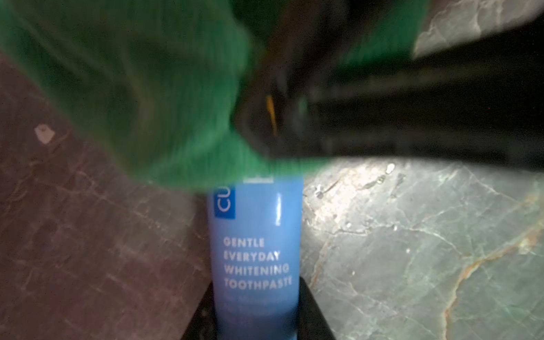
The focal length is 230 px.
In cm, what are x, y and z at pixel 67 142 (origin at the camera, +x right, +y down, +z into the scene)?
(-8.0, -1.0, 8.5)

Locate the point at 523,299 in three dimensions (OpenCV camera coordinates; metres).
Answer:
(0.110, 0.053, 0.112)

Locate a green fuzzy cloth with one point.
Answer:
(129, 62)

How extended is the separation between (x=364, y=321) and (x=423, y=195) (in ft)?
0.187

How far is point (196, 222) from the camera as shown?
0.308 feet

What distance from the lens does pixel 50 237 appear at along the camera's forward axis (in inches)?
3.53

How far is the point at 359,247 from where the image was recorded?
10.2 cm

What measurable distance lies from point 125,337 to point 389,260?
0.384ft

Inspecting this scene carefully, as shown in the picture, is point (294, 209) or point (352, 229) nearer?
point (294, 209)

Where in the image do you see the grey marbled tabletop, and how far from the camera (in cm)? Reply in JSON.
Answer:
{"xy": [429, 258], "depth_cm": 10.5}

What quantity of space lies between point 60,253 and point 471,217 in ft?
0.562

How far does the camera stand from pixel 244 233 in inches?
2.76

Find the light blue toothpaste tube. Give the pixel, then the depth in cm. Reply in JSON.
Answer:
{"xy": [256, 265], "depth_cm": 7.0}

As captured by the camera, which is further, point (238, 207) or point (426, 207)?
point (426, 207)

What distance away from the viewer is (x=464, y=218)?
10.4cm

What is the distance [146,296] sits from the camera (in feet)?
0.317

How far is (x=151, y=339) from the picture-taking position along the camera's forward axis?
10.0cm

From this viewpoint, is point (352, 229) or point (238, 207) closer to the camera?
point (238, 207)

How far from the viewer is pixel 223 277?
0.236 ft

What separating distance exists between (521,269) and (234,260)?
127mm
